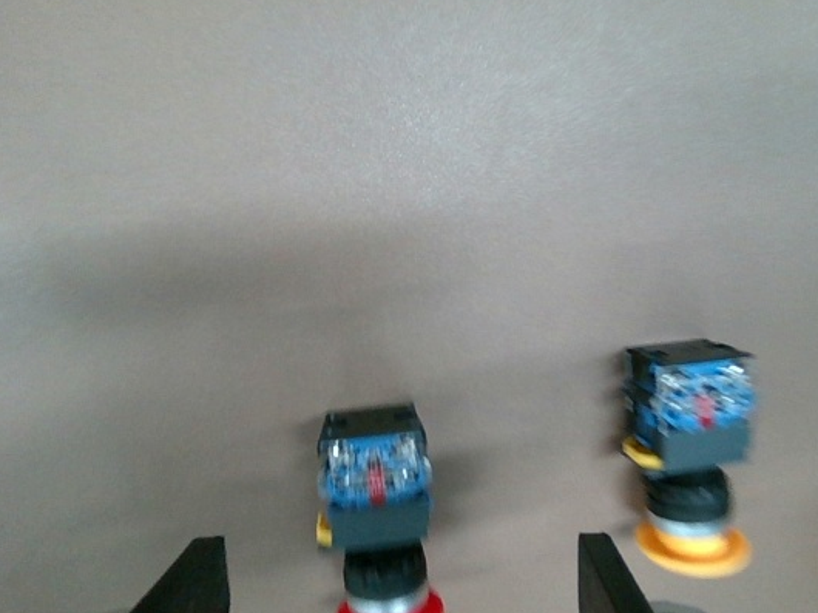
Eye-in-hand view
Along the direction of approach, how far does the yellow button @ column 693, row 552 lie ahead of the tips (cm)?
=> 4.2
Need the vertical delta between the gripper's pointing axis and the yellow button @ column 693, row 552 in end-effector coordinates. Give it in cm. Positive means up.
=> -2.4
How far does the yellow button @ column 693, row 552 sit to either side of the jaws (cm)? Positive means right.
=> 10.0
